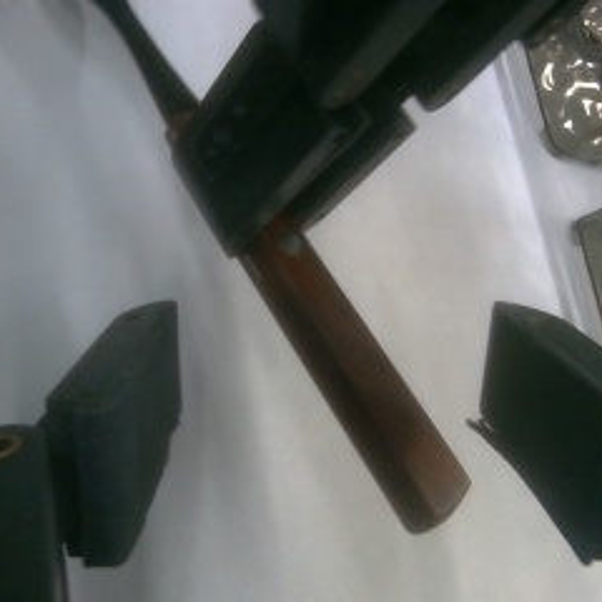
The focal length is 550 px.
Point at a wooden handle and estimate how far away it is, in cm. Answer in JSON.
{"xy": [410, 460], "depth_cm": 10.2}
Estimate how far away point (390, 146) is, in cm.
10.8
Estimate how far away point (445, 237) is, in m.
0.207
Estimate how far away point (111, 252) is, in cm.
13.8
